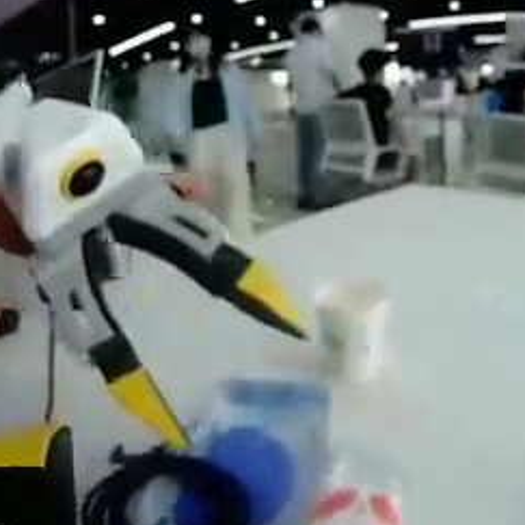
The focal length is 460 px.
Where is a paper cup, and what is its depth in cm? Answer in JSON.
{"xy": [353, 312], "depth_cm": 39.1}
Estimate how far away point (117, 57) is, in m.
4.767
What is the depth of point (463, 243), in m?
0.780
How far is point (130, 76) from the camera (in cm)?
481.9
